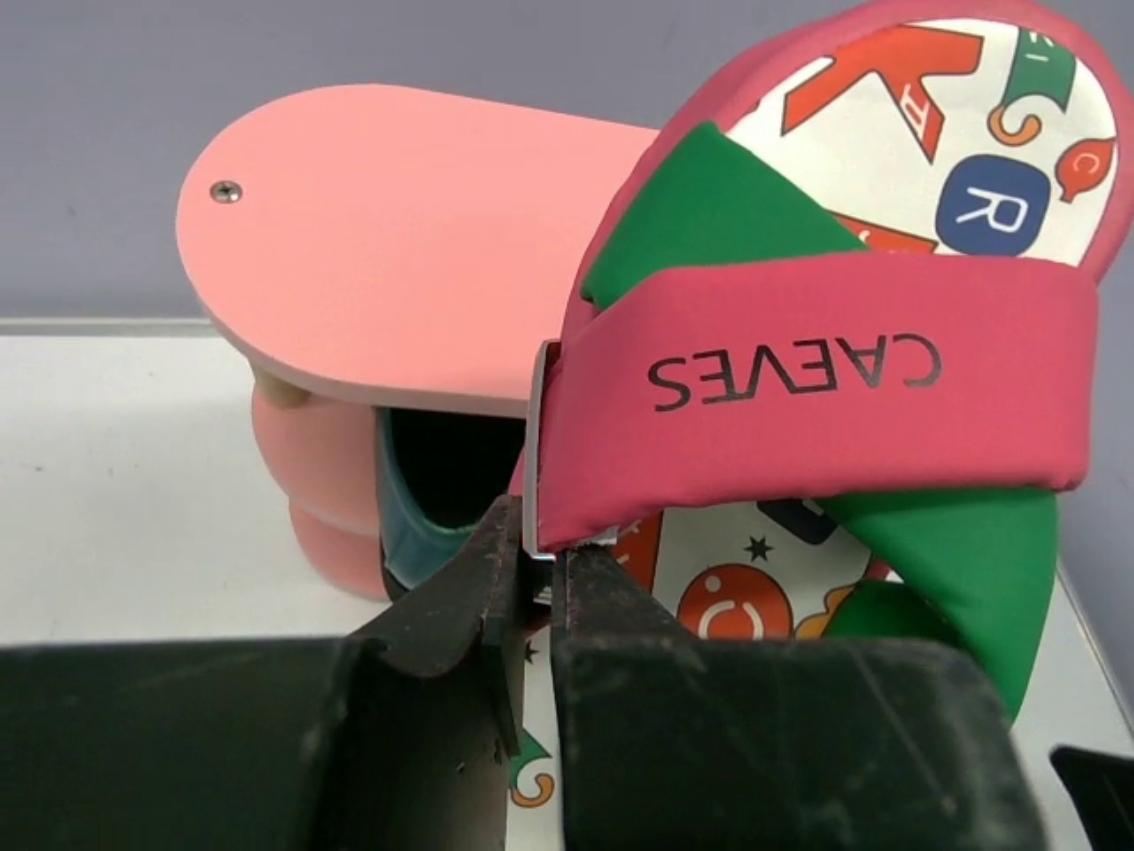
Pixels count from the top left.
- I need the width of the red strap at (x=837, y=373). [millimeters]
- 37 mm
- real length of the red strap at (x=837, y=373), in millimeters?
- 91 mm
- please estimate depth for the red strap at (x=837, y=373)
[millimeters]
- 104 mm
